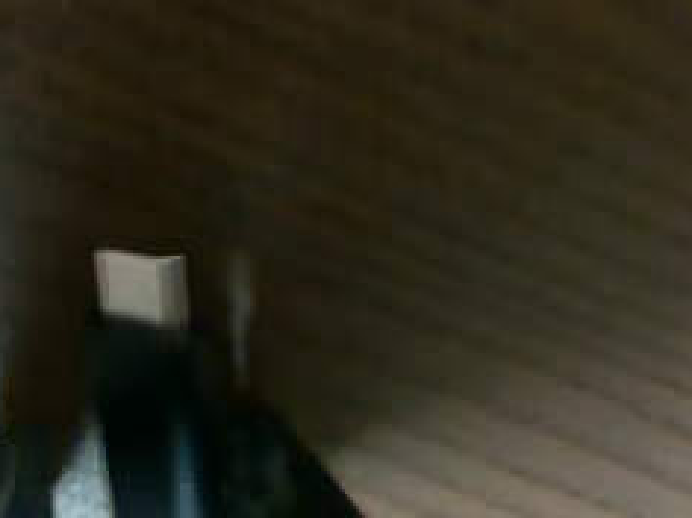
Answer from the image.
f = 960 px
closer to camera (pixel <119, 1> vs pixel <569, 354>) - Pixel <119, 1>.
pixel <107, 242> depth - 0.09 m.
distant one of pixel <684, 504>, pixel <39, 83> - Pixel <684, 504>.
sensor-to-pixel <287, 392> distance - 0.10 m.
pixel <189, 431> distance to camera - 0.09 m.
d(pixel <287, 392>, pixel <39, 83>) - 0.04 m.
